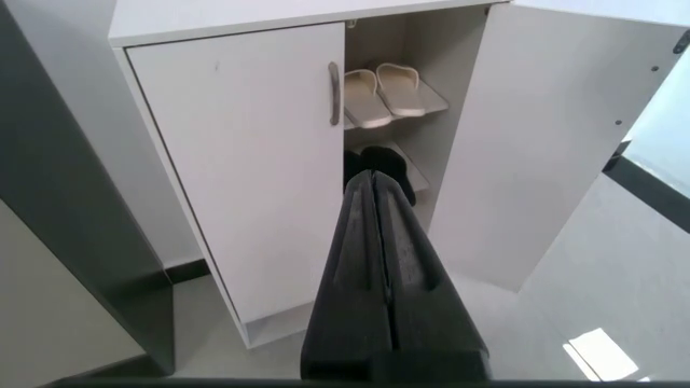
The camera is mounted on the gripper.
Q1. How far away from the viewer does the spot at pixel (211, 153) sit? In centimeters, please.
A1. around 42.8 centimeters

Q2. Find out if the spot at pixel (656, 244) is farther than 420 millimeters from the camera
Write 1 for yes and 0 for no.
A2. 1

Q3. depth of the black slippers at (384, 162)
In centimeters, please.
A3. around 71.6 centimeters

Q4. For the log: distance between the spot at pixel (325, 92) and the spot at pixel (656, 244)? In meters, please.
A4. around 1.114 meters

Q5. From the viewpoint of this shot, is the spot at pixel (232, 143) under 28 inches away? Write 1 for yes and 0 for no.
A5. 1

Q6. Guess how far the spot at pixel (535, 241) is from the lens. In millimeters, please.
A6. around 671 millimeters

